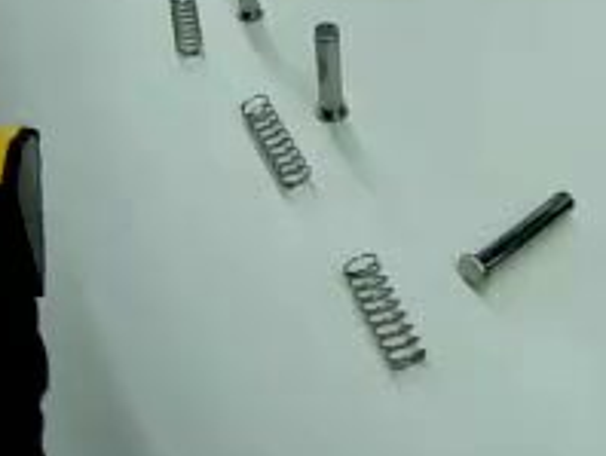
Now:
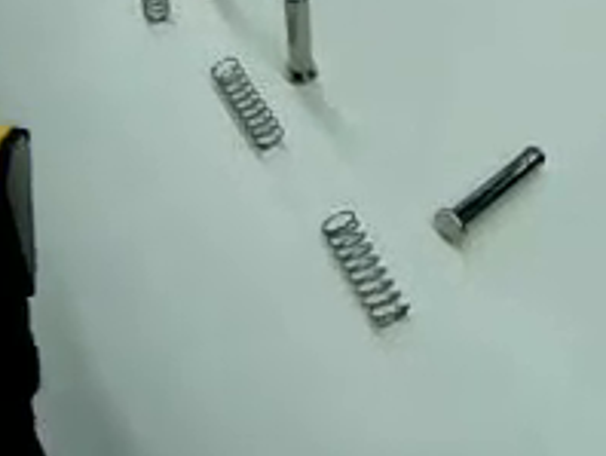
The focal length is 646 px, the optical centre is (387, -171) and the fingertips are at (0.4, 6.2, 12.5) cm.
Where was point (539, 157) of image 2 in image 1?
[568, 203]
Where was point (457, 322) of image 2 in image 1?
[474, 366]
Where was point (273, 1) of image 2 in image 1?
[305, 39]
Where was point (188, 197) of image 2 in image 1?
[212, 232]
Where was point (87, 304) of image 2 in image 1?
[111, 324]
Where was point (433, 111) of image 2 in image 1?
[461, 152]
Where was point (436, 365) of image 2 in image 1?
[450, 404]
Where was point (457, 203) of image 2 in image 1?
[481, 249]
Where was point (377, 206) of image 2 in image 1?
[400, 250]
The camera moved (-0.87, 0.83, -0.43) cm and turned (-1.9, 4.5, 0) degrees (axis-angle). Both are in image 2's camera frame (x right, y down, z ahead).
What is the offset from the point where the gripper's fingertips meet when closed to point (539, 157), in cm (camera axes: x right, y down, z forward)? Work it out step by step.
Same point in image 1: (568, 203)
Lens distortion: too large to triangulate
Depth ≈ 25.8 cm
Right of the camera ≈ 6.8 cm
Down from the camera ≈ 14.7 cm
Offset = (right, down, depth) - fingertips = (6.8, 14.7, 25.8) - (0.4, 6.2, 12.5) = (6.4, 8.5, 13.3) cm
Between the fingers? no
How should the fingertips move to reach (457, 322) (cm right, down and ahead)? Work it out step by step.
Same point in image 1: (474, 366)
Lens distortion: too large to triangulate
Depth ≈ 19.3 cm
Right of the camera ≈ 2.7 cm
Down from the camera ≈ 18.8 cm
Offset = (right, down, depth) - fingertips = (2.7, 18.8, 19.3) - (0.4, 6.2, 12.5) = (2.3, 12.6, 6.8) cm
Between the fingers? no
